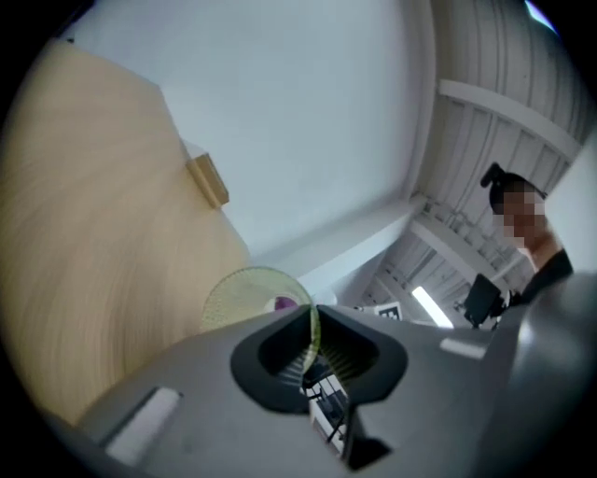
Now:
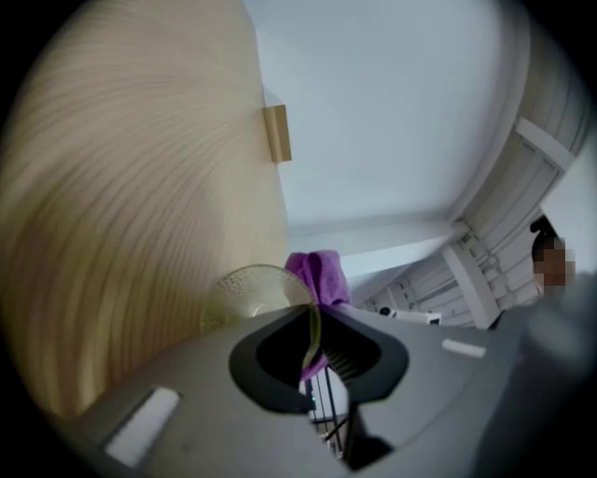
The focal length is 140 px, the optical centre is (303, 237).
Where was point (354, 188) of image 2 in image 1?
[302, 203]
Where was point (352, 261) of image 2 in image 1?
[330, 268]
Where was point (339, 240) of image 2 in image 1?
[308, 254]
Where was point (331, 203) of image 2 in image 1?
[286, 224]
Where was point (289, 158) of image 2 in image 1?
[227, 200]
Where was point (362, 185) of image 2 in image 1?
[309, 198]
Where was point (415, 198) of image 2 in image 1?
[365, 191]
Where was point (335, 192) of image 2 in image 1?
[286, 213]
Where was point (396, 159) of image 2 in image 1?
[332, 163]
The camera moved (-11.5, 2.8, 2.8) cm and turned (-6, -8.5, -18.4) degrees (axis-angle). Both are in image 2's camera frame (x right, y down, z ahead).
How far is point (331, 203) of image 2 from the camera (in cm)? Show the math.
In image 1: (286, 224)
Lens distortion: small
With the camera's turn undone = (286, 224) rotated by (6, 8.5, 18.4) degrees = (314, 208)
Shift in x = 314 - 331 = -17 px
Pixels from centre = 314 - 303 = 11 px
Depth = (focal length * move right - pixels from centre * move ahead) / shift = (140 * (-11.5) - 11 * 2.8) / (-17) = (-1610 - 30.8) / (-17) = -1640.8 / (-17) = 96.5 cm
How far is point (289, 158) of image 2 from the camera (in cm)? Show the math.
In image 1: (227, 200)
Lens distortion: too large to triangulate
Estimated depth ~ 57.1 cm
